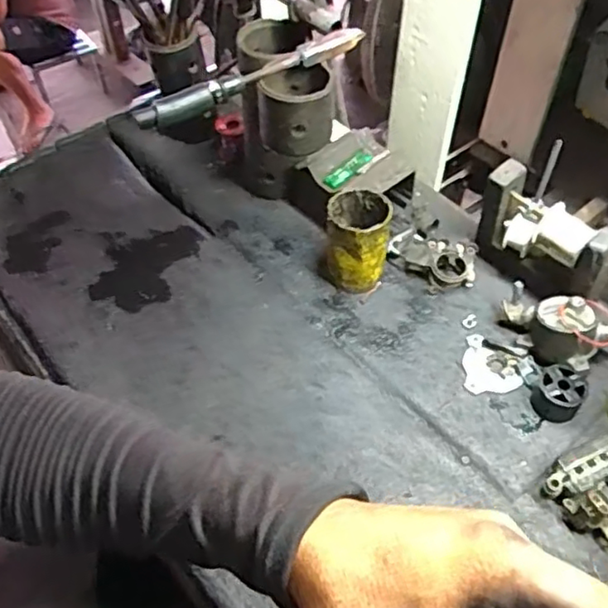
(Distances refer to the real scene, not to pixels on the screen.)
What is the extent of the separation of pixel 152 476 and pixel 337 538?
3.75 inches

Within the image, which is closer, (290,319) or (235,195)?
(290,319)

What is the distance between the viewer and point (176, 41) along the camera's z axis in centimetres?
89.2

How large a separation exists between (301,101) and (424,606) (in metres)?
0.597

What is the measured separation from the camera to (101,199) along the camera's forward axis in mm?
994

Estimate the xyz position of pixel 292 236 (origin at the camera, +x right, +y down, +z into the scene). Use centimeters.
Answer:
(-1.6, -9.5, 90.5)

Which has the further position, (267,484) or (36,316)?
(36,316)

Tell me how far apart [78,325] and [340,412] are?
363 millimetres

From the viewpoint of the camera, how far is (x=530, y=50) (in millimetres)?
1230

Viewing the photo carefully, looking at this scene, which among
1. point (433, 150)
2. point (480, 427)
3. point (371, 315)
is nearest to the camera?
point (480, 427)

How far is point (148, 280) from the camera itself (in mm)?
874

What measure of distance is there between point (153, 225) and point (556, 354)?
58.1 cm

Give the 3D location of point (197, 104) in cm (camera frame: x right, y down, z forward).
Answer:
(-11.7, -21.8, 70.3)

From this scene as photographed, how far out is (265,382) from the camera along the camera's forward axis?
768 millimetres

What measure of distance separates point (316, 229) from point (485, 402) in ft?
1.151

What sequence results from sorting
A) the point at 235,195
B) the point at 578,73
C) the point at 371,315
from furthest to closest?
the point at 578,73 → the point at 235,195 → the point at 371,315

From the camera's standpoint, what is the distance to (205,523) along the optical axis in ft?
0.930

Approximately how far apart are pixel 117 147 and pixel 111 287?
0.942 feet

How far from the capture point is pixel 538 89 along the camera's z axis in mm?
1278

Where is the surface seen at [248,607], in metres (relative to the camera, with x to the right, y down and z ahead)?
(-0.051, 0.280, 0.592)

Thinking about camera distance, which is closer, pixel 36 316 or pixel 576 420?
pixel 576 420

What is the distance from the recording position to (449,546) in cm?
24.2

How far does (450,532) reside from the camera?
247 millimetres
